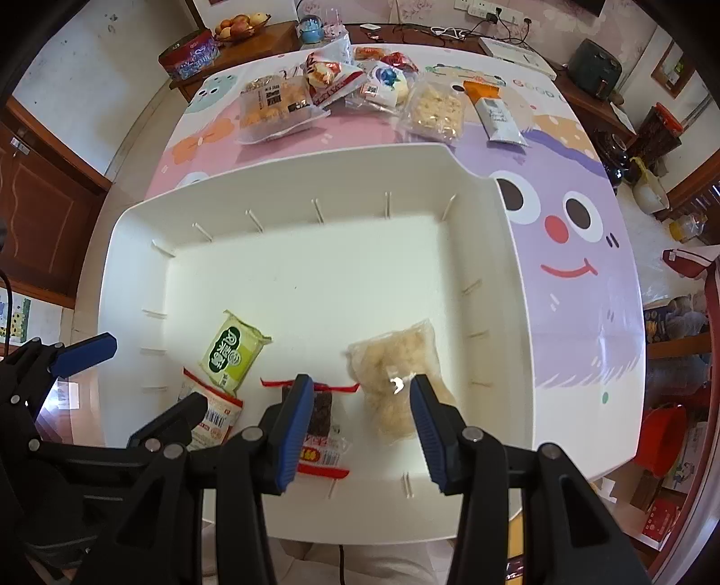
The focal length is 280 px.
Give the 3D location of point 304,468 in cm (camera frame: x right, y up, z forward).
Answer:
(-4.7, -13.0, 19.7)

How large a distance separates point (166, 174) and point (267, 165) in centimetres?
26.0

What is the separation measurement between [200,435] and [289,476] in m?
0.190

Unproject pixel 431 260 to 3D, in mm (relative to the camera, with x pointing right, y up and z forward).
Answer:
(61, 43, 230)

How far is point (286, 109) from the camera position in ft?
0.758

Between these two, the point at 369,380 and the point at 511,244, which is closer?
the point at 511,244

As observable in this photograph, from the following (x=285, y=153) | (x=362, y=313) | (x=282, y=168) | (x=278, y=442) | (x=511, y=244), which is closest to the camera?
(x=278, y=442)

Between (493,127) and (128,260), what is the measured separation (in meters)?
0.413

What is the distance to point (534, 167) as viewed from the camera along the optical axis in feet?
0.804

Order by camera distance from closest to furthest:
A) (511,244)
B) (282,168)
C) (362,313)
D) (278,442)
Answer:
(278,442) → (511,244) → (282,168) → (362,313)

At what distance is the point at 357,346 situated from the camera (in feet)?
0.721

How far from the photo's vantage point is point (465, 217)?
195mm

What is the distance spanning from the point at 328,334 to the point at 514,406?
0.493 ft

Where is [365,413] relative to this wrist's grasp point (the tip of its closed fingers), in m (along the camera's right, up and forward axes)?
(0.002, -0.047, 0.081)

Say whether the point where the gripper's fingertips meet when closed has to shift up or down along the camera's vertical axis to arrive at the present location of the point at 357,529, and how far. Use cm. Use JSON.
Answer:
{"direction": "down", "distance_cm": 9.7}

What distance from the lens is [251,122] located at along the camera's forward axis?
0.774 feet

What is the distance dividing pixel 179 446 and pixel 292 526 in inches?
4.52

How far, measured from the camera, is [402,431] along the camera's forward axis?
0.179m

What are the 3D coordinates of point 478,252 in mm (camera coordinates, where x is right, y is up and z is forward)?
(85, 42, 185)

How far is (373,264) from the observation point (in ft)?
0.763

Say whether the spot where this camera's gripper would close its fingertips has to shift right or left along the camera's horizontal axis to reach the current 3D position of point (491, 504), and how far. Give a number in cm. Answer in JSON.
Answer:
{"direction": "right", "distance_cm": 3.0}

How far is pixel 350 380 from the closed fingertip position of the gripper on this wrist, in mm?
91

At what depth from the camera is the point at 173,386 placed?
22.5cm

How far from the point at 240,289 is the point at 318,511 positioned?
19.8 centimetres

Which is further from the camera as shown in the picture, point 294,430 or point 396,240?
point 396,240

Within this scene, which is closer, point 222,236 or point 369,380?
point 369,380

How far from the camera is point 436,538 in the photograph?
11.1 centimetres
